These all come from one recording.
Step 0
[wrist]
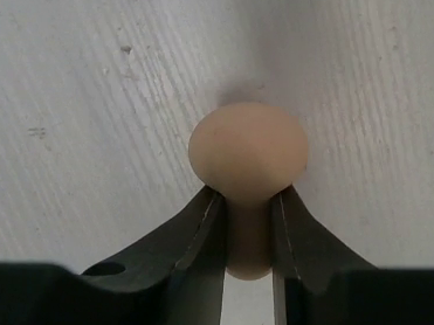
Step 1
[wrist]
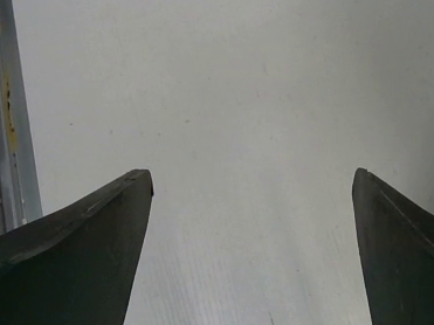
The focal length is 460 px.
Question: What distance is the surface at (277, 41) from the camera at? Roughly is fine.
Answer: 39cm

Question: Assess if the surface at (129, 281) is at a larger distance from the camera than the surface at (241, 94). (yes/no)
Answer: No

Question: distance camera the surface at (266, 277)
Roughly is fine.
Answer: 35cm

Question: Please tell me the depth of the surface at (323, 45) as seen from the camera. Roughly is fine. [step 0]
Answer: 14cm

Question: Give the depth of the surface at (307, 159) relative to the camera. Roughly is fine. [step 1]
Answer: 36cm

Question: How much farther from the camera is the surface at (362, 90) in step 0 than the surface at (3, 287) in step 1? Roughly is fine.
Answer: 7cm

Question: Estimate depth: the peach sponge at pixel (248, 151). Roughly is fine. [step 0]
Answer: 13cm

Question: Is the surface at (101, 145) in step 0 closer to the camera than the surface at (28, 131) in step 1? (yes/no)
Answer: Yes

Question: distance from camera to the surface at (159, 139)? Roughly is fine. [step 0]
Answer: 16cm

